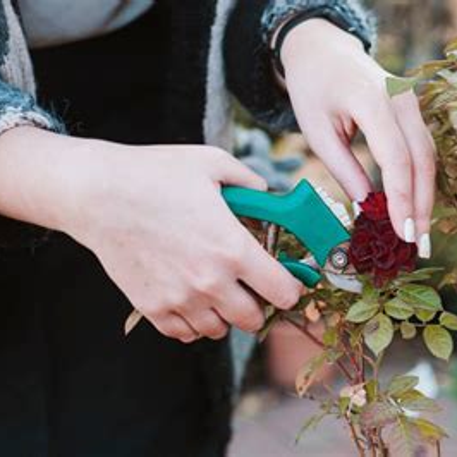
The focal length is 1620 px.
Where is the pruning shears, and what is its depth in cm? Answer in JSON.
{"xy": [301, 225], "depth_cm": 130.5}
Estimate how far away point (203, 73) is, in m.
1.62
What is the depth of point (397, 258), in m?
1.32
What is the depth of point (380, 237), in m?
1.31
